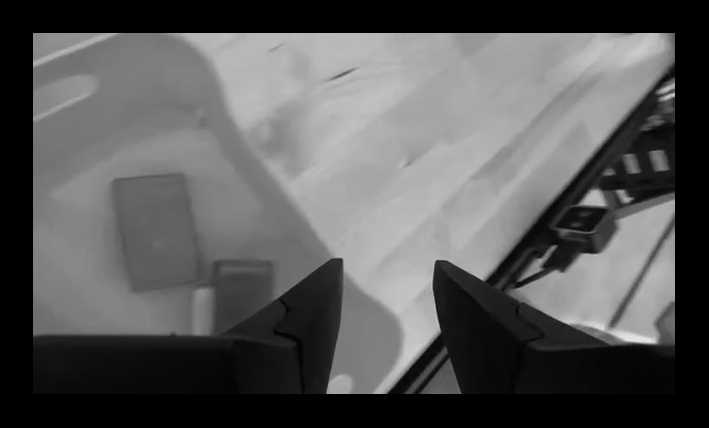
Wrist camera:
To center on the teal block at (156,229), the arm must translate left.
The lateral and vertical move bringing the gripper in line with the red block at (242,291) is 3.0 inches left and 1.9 inches down.
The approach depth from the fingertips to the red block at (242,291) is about 2.5 inches.
